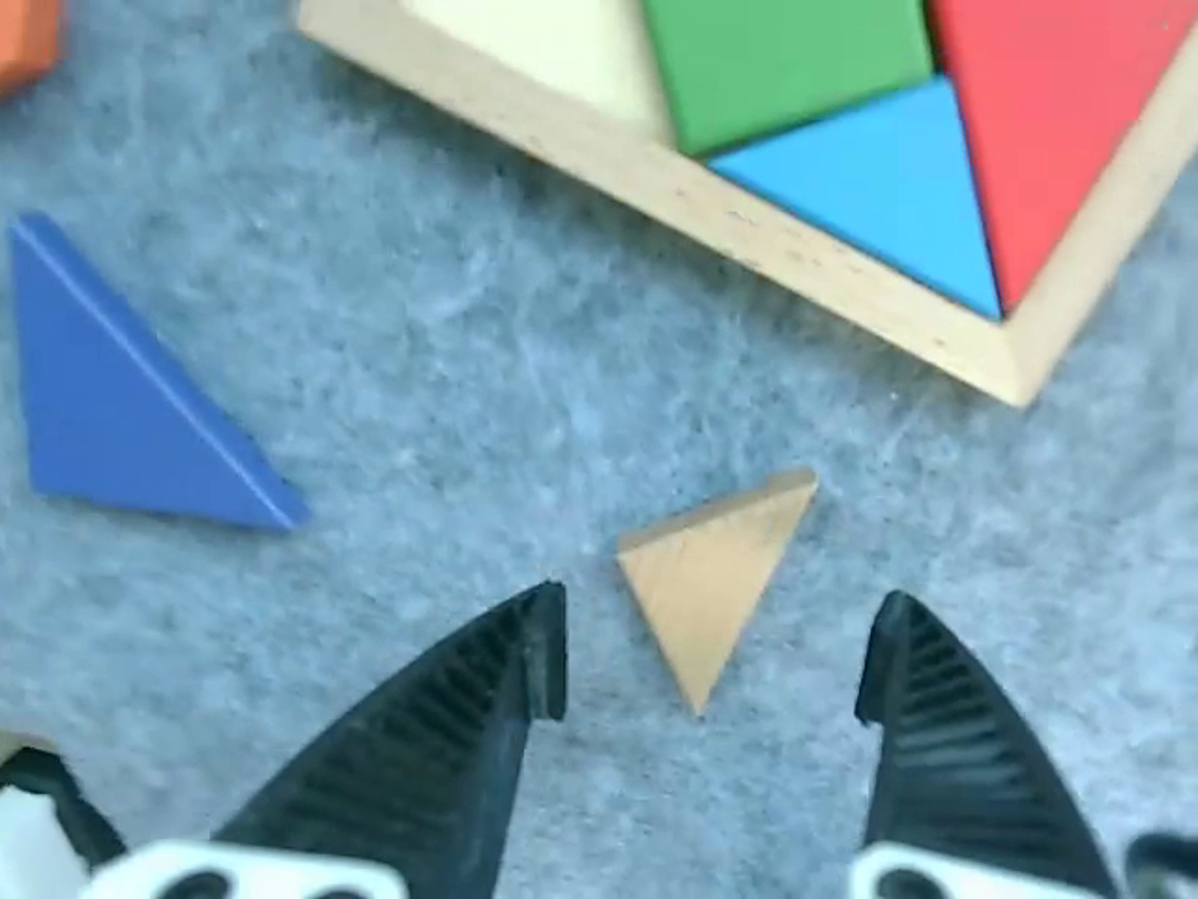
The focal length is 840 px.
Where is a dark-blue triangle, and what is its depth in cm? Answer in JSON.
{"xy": [126, 435], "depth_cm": 13.8}
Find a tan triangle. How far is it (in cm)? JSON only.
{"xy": [701, 566], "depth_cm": 13.7}
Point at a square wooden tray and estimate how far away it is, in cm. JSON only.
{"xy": [1008, 360], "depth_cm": 12.4}
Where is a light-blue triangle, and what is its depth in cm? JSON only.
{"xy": [880, 173], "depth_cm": 11.7}
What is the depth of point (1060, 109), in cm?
11.2
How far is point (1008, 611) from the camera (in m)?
0.143
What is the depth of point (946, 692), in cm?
9.9
